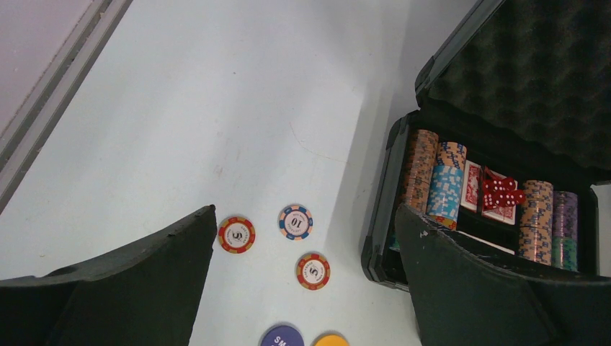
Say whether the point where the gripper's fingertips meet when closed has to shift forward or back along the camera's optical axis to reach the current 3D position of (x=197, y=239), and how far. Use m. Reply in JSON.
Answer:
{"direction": "back", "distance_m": 0.027}

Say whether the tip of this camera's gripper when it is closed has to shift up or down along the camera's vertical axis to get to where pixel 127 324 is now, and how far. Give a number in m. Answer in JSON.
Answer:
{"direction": "down", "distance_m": 0.018}

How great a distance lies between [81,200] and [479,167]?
0.480m

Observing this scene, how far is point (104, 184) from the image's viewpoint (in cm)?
32.0

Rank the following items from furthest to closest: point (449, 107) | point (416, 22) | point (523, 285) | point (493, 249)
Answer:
point (416, 22)
point (449, 107)
point (493, 249)
point (523, 285)

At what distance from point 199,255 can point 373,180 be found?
0.309m

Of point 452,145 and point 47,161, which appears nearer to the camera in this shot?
point 47,161

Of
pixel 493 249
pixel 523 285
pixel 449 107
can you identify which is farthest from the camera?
pixel 449 107

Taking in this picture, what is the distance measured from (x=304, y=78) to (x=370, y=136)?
0.388ft

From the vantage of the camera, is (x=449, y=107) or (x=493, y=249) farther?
(x=449, y=107)

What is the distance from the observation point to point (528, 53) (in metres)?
0.325

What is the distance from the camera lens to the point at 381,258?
334 millimetres

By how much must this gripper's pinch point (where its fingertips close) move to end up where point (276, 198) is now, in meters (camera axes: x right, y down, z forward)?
(-0.035, 0.010, 0.216)

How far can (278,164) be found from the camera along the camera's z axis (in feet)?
1.230

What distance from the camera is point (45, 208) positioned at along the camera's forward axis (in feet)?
0.986

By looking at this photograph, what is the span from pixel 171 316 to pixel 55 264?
0.913 feet

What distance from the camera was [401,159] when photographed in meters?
0.362

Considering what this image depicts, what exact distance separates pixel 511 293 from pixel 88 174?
0.371 meters

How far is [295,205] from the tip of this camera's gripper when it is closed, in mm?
220

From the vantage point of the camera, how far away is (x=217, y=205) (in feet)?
1.132

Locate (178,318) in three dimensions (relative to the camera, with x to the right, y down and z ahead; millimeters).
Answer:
(-44, 49, 105)

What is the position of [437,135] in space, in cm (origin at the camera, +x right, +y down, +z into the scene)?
(16.6, -4.8, 39.5)

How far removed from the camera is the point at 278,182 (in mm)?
370

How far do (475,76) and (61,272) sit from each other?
0.403 metres

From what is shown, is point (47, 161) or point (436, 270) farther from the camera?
point (47, 161)

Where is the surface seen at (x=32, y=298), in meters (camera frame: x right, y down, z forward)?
(-0.045, 0.020, 0.050)

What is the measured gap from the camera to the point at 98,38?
360mm
